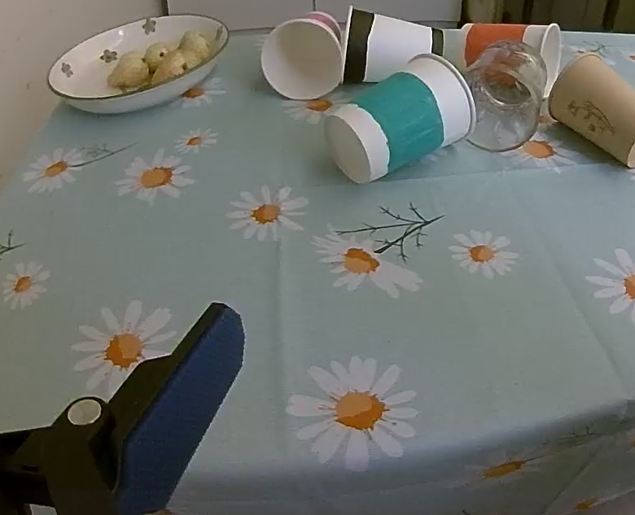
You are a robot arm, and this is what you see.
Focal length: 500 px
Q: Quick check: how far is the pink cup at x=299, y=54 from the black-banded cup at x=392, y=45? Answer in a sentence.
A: It comes to 8.5 centimetres.
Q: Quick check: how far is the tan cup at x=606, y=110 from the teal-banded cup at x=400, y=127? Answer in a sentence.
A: It comes to 16.7 centimetres.
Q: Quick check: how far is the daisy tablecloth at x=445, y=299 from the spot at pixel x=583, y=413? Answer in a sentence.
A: It comes to 10.0 centimetres.
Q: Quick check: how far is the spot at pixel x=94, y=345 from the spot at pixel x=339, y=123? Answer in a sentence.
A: It comes to 21.1 centimetres.
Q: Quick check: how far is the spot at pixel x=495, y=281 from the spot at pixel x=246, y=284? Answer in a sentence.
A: It comes to 14.7 centimetres.
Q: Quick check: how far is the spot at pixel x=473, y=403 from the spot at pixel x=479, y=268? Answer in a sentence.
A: It comes to 9.3 centimetres.
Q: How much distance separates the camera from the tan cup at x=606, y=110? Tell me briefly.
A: 32.8 centimetres from the camera.
